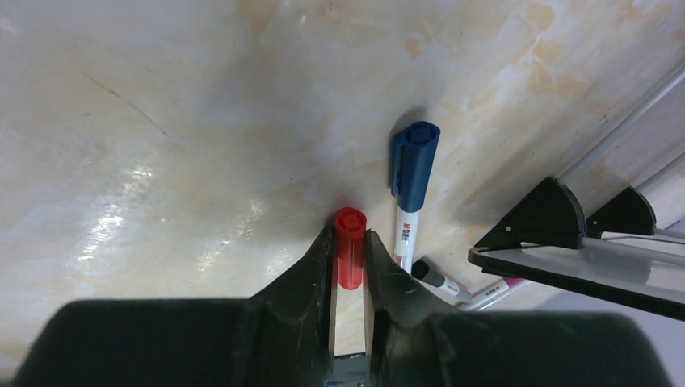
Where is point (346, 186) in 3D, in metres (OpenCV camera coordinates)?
(-0.001, -0.003, 0.131)

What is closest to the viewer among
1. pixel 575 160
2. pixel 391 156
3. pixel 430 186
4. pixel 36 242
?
pixel 36 242

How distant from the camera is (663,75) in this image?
16.7 centimetres

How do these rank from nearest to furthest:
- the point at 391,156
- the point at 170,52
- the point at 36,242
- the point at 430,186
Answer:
the point at 170,52, the point at 36,242, the point at 391,156, the point at 430,186

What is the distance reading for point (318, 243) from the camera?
123 millimetres

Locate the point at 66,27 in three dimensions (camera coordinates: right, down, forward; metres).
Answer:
(-0.050, -0.030, 0.062)

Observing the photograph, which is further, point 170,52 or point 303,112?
point 303,112

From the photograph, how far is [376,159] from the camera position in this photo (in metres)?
0.13

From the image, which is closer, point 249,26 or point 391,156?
point 249,26

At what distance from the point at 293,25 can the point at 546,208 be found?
18.6cm

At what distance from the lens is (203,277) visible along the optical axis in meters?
0.14

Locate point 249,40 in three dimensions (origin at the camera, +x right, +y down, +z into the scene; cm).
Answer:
(-2.2, -3.4, 7.6)

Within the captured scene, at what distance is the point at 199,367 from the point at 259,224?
0.09m

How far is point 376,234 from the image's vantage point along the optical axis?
0.454 feet

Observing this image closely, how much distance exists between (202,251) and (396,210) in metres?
0.08

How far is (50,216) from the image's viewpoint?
89mm

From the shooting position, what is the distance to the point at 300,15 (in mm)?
77

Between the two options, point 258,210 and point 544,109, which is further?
point 544,109

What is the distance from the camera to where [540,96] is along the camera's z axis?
0.14m

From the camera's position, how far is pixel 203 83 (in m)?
0.08

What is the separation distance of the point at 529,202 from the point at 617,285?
84 millimetres

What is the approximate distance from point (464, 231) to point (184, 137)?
0.17 m

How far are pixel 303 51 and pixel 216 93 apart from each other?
0.02m
